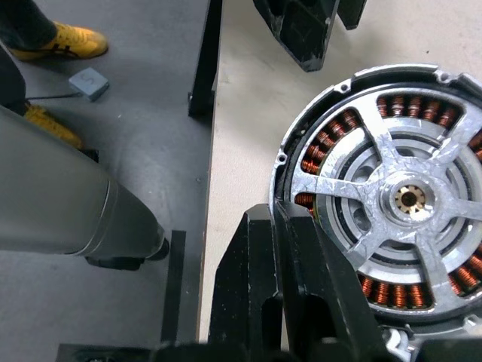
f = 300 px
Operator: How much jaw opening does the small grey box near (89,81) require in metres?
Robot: approx. 0.088 metres
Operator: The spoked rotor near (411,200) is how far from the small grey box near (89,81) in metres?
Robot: approx. 0.902 metres
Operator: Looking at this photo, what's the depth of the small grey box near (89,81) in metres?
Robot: approx. 0.816 metres
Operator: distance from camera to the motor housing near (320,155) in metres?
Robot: approx. 0.110 metres
